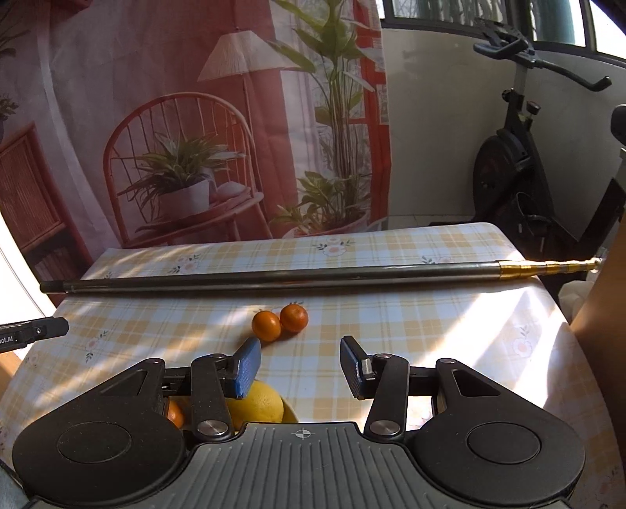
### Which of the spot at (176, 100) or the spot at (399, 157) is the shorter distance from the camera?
the spot at (176, 100)

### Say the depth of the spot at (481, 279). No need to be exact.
37 cm

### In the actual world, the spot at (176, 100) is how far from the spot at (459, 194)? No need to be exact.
135 cm

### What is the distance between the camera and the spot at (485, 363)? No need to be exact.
28 cm

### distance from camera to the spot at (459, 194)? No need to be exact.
132 cm

